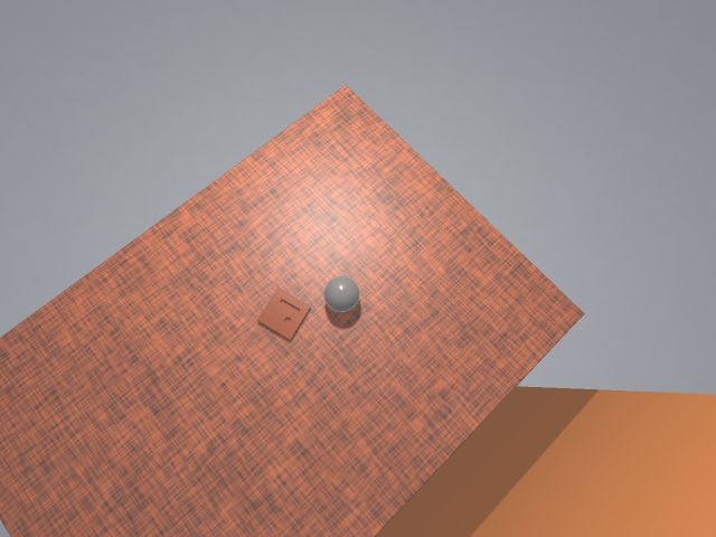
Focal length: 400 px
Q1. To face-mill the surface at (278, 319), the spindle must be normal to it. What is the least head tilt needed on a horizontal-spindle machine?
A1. 90 deg

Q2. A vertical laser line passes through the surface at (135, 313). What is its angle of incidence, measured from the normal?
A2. 0 deg

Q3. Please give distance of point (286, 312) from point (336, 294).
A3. 9.4 cm

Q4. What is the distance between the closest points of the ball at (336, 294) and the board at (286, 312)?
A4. 2.9 cm

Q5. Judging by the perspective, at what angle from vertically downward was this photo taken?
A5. 16 deg

